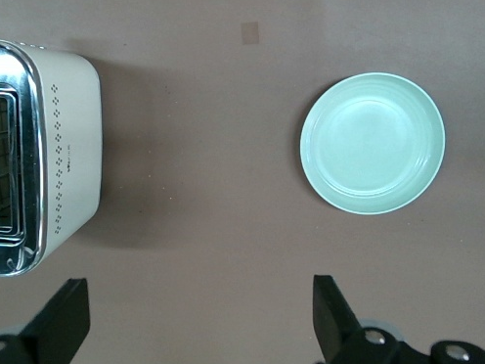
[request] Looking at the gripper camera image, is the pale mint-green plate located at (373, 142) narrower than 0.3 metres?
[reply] Yes
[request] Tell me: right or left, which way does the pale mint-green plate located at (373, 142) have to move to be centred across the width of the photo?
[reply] Left
